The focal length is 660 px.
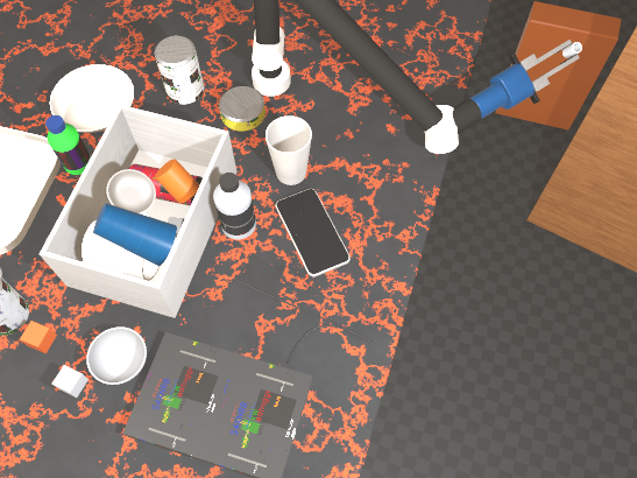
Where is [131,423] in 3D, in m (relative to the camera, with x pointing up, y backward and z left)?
(-0.279, -0.971, 0.284)

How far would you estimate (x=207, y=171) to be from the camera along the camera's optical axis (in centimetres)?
106.5

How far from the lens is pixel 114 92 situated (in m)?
1.29

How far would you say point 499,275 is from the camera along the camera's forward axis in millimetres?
2153

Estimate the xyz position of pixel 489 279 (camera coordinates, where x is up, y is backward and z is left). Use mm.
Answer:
(-132, -2147, -556)

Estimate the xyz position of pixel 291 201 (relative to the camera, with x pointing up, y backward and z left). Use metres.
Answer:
(0.067, -1.169, 0.048)

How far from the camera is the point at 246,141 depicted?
1.24m

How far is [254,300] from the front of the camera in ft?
3.57

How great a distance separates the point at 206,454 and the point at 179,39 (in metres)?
0.73

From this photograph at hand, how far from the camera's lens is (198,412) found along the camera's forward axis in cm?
97.9

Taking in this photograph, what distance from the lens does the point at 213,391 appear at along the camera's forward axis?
99.5 centimetres

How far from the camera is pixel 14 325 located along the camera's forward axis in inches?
41.13

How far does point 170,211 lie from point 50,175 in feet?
0.77

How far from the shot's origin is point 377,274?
1.11m
